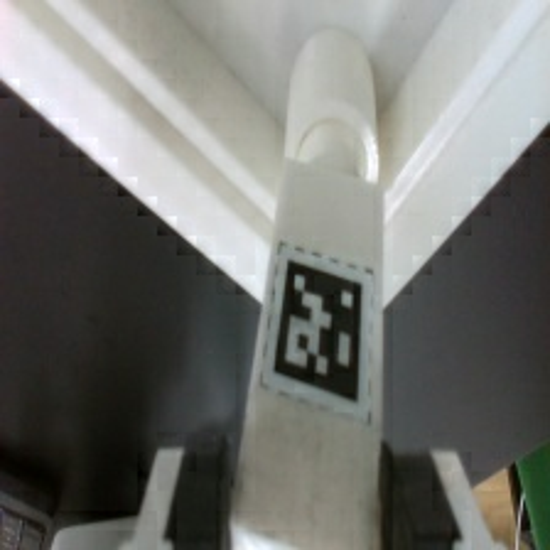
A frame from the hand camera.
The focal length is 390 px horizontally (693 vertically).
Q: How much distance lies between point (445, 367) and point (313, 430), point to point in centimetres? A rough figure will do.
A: 18
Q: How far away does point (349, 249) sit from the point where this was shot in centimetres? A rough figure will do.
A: 9
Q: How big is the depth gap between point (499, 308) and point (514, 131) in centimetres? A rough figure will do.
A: 8
